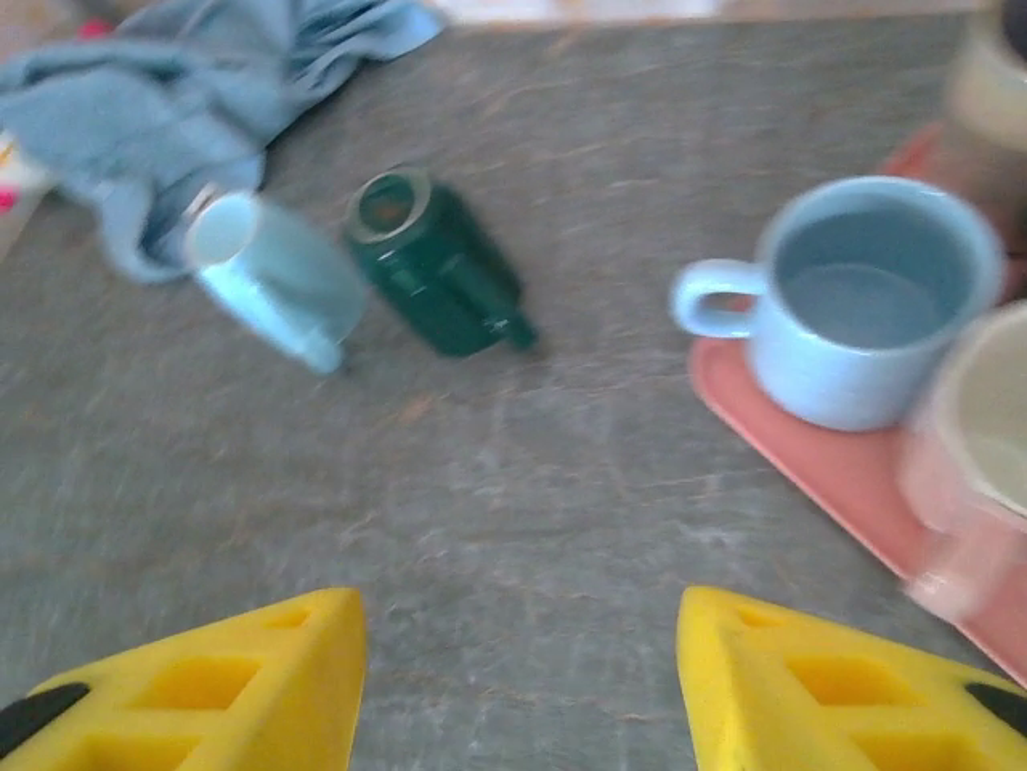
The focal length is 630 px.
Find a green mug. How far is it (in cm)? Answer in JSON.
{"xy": [419, 244], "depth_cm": 33.4}
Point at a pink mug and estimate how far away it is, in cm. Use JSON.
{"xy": [965, 458], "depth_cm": 20.9}
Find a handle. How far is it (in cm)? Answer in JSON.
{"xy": [703, 280], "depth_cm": 30.5}
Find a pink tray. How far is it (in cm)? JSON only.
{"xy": [843, 469], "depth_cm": 31.9}
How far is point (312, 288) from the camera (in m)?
0.417
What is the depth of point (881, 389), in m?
0.276
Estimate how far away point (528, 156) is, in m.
0.474
